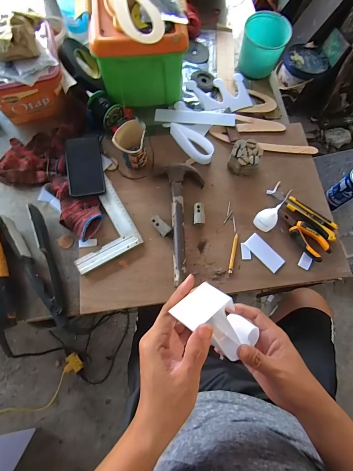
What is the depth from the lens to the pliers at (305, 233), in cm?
59.7
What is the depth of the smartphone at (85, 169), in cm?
62.0
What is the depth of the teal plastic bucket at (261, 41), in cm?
71.9
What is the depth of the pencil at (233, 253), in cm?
59.1
